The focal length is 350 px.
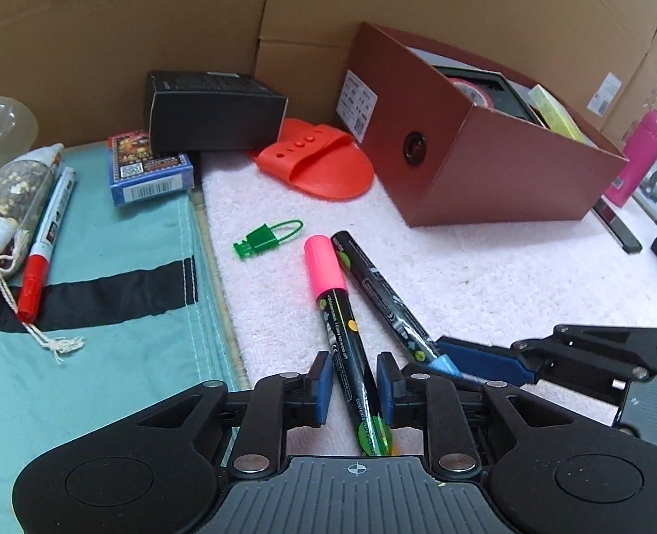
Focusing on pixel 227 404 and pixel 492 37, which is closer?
pixel 227 404

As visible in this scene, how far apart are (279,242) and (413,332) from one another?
10.0 cm

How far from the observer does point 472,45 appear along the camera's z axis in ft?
1.07

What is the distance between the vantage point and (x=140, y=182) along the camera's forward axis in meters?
0.20

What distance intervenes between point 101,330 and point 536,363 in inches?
8.48

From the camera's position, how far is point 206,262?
0.647ft

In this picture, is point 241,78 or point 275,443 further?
point 241,78

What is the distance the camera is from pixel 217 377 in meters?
0.15

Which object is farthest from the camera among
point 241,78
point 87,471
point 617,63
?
point 617,63

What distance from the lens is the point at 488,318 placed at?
21.1cm

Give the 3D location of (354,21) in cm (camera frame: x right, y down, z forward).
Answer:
(2.0, -23.4, 27.5)

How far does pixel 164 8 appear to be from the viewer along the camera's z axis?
20.8 cm

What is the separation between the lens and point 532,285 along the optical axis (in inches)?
9.62

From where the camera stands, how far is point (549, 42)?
1.113ft

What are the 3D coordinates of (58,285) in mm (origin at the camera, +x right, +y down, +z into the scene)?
(-164, 10, 166)

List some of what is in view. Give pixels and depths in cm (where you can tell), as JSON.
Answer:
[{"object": "pouch", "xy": [3, 203]}, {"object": "green clip", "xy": [265, 241], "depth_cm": 21.1}, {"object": "teal cloth", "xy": [120, 297], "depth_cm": 17.1}, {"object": "dark red box", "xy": [504, 166], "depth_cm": 22.4}, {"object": "pink towel", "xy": [504, 278], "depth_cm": 24.1}, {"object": "orange silicone mitt", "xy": [317, 170], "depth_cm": 26.1}]

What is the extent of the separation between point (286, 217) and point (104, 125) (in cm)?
21.6

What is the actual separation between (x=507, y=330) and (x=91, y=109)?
39.1cm
